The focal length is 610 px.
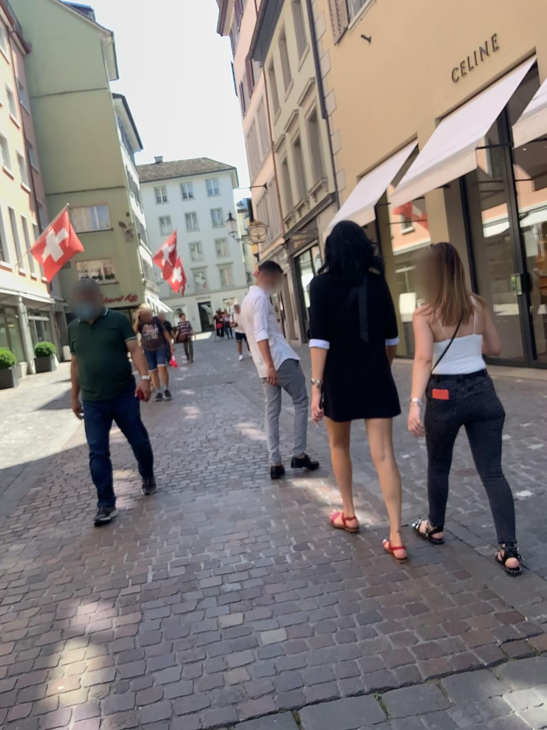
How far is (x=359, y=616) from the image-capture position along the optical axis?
99.5 inches

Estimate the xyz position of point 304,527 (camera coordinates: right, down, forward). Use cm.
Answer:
(18, 97, 362)

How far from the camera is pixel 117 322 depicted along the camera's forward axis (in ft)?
14.4

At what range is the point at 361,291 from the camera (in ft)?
10.0

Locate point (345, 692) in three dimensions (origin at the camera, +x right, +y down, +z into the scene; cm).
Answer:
(23, 110, 204)

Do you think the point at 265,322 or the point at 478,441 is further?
the point at 265,322

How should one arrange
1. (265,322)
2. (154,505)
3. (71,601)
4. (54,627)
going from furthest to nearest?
(265,322) > (154,505) > (71,601) > (54,627)

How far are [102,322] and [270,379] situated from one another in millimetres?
1353

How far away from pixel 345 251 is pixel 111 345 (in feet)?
6.79

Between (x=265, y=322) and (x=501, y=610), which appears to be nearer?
(x=501, y=610)

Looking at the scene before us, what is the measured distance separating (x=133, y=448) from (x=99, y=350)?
2.58 feet

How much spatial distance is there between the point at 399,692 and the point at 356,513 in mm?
1734

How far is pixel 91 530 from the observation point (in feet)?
13.2

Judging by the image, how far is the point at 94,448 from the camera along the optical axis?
4.35 meters

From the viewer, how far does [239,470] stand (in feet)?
16.4

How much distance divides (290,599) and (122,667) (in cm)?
77

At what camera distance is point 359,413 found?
10.2ft

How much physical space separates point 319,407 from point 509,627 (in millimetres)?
1277

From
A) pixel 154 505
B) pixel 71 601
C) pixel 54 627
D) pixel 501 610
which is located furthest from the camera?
pixel 154 505

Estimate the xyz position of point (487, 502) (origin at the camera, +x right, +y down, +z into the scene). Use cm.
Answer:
(122, 80, 352)

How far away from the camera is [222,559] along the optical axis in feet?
10.8

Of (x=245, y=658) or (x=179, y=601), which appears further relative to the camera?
(x=179, y=601)

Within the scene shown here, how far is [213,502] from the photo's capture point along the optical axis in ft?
14.0
